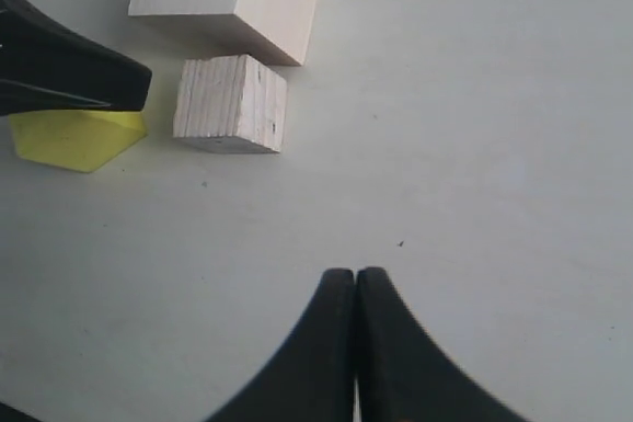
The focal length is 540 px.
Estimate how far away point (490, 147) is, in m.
0.30
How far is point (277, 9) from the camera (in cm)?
31.7
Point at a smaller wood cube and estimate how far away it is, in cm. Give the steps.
Location: (232, 100)
Opposite edges: (177, 104), (285, 104)
Apparent size = 285 - 177 = 108 px
True size ~ 6.5 cm
Distance from the camera = focal length * true size / apparent size = 540 * 6.5 / 108 = 32.5 cm
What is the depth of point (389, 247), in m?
0.31
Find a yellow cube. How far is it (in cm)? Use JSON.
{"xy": [77, 140], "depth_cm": 37.3}
